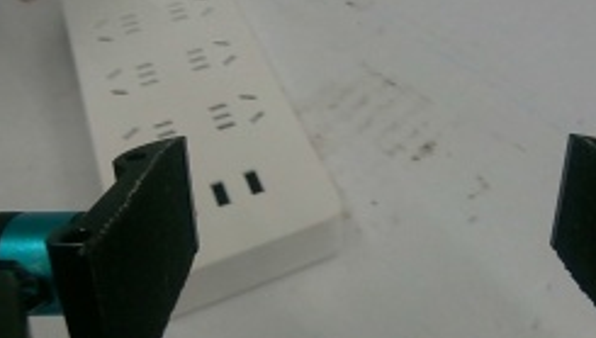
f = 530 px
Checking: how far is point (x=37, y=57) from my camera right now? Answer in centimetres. ~31.9 cm.
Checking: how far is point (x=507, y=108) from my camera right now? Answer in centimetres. ~27.0 cm.
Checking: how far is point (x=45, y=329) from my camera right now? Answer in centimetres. ~21.2 cm.
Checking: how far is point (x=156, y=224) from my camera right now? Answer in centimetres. ~9.5 cm.
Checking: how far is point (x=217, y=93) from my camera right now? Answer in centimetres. ~24.8 cm.
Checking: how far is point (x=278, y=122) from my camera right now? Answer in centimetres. ~23.3 cm.
